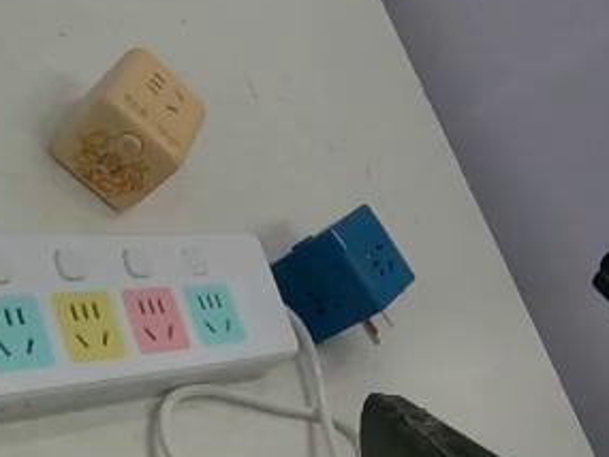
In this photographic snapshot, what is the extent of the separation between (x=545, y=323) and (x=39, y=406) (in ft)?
1.935

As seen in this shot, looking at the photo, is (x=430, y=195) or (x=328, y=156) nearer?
(x=328, y=156)

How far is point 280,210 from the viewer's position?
590 mm

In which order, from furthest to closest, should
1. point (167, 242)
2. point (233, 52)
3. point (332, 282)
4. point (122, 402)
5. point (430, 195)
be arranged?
point (430, 195)
point (233, 52)
point (332, 282)
point (167, 242)
point (122, 402)

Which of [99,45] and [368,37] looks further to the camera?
[368,37]

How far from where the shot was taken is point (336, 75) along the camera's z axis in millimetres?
746

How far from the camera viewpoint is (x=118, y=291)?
1.308 ft

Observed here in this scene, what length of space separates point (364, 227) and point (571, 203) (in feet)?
1.176

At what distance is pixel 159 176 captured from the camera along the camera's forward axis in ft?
1.466

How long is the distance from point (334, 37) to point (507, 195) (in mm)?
235

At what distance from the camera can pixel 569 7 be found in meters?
0.841

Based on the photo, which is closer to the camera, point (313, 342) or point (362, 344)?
point (313, 342)

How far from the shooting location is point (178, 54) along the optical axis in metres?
0.587

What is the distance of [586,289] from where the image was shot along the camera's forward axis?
2.689 feet

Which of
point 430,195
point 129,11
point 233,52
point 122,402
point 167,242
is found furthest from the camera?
point 430,195

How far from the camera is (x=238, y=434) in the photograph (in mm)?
457

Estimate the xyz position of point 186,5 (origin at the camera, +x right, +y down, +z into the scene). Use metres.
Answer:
(-0.087, -0.162, 0.624)

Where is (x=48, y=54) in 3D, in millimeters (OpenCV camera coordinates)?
(-150, -103, 488)

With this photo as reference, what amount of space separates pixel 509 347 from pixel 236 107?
0.320 metres

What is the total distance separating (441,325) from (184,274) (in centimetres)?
29.2

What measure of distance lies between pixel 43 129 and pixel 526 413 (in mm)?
462

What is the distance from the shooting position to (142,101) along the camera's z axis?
1.436 ft

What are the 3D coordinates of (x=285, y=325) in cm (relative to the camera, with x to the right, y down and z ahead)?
(-1.1, 5.6, 48.1)
